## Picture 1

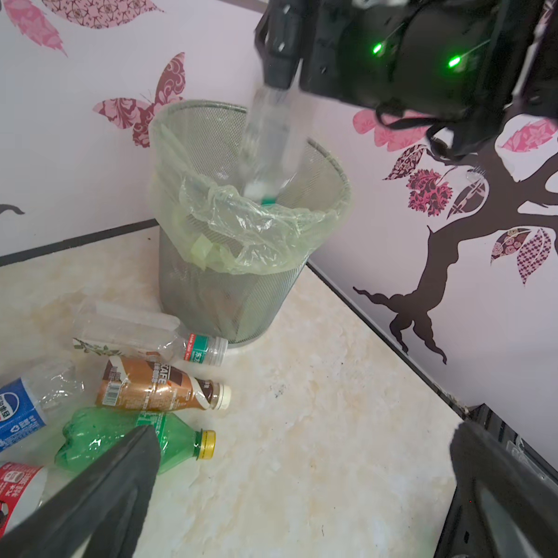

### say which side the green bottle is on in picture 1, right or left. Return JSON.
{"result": "left"}

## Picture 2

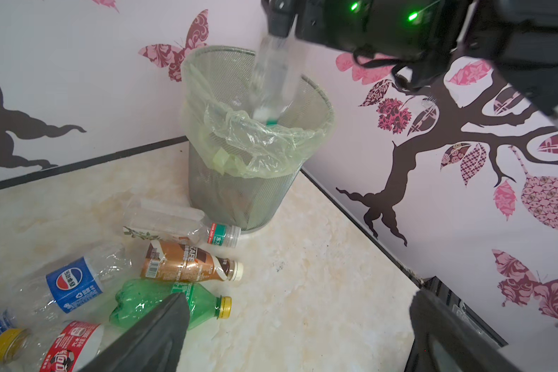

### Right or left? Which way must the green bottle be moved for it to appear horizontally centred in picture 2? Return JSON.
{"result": "right"}

